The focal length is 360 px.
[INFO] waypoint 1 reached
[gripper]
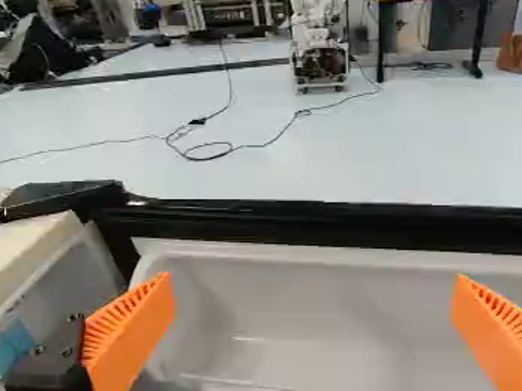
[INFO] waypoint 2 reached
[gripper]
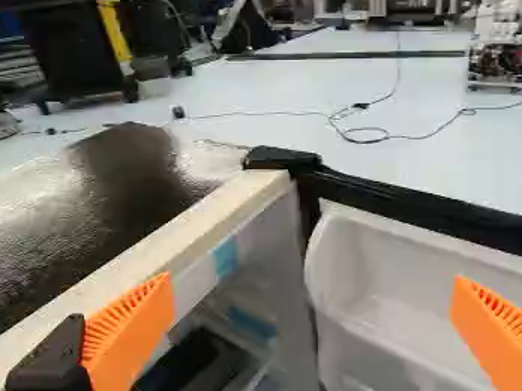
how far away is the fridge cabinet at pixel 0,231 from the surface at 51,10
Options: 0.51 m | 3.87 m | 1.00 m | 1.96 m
3.87 m
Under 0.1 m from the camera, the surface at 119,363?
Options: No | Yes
No
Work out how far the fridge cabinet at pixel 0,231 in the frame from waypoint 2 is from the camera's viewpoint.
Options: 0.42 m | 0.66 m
0.42 m
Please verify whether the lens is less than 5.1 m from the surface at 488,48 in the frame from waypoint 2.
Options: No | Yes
Yes
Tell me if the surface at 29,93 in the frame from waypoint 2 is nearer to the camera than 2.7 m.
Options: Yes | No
No
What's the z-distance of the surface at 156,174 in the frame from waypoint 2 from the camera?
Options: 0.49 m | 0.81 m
0.49 m
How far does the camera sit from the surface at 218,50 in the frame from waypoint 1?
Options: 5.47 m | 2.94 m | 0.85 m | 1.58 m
5.47 m
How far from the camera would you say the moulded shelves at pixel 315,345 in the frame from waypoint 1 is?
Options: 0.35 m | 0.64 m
0.35 m
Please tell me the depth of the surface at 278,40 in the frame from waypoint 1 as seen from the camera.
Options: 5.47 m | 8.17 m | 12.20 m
5.47 m
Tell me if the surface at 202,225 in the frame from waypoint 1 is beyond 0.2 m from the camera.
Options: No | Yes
Yes
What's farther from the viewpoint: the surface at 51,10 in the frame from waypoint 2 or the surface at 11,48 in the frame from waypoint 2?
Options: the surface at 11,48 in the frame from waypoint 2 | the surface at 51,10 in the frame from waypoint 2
the surface at 11,48 in the frame from waypoint 2
